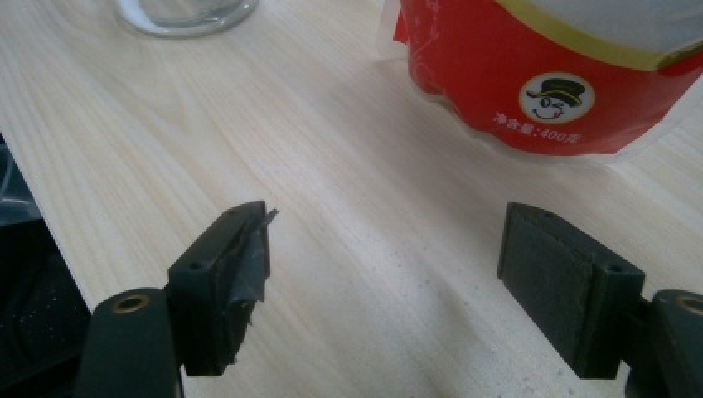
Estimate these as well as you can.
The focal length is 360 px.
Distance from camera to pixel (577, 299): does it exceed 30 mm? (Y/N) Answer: Y.
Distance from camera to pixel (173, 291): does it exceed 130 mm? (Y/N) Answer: N.
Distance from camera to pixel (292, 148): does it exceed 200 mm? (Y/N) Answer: N.
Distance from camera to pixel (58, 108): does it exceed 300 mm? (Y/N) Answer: N.
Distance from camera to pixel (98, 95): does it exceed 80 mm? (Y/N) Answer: Y.
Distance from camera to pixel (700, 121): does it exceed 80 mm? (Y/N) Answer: Y.
